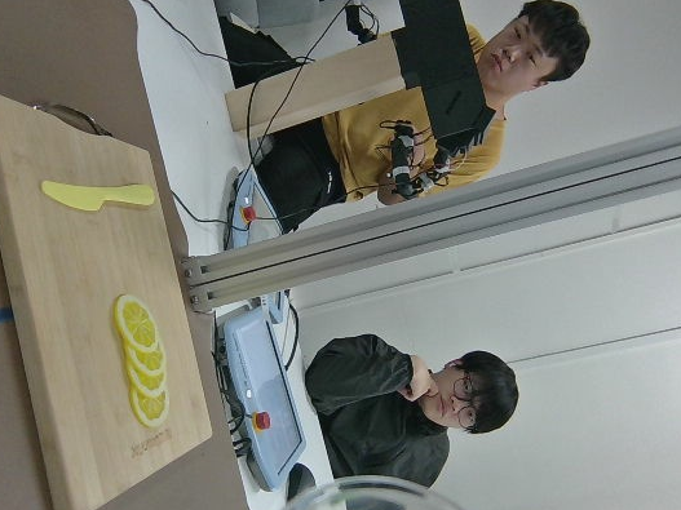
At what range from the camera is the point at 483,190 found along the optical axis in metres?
0.64

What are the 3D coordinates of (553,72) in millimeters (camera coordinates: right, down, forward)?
(504, -431, 1452)

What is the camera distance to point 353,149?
5.657 feet

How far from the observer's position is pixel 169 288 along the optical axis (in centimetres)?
63.8

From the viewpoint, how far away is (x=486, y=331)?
8.347 feet

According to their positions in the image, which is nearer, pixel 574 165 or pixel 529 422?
pixel 574 165

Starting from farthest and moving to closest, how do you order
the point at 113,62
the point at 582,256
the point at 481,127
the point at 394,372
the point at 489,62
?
the point at 582,256 → the point at 489,62 → the point at 394,372 → the point at 481,127 → the point at 113,62

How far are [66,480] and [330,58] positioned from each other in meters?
1.09

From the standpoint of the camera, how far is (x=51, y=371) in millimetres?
434

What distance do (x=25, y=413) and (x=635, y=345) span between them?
2.47 meters

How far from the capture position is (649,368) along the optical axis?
95.73 inches

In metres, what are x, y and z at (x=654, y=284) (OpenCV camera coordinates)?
(1.240, 0.119, 2.413)

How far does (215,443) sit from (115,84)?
42.8cm

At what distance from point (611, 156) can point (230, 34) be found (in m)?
1.21

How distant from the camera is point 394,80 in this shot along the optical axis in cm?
131.1

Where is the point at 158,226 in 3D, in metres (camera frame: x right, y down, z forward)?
(-0.201, -0.031, 0.652)

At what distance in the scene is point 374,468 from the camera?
4.976ft

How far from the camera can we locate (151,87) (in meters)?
1.01

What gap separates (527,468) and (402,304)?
0.87 m

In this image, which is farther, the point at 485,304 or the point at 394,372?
the point at 485,304

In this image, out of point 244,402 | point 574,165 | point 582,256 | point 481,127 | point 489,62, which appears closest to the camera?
point 574,165

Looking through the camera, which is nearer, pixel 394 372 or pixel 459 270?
pixel 394 372

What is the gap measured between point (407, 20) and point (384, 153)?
1.596 ft
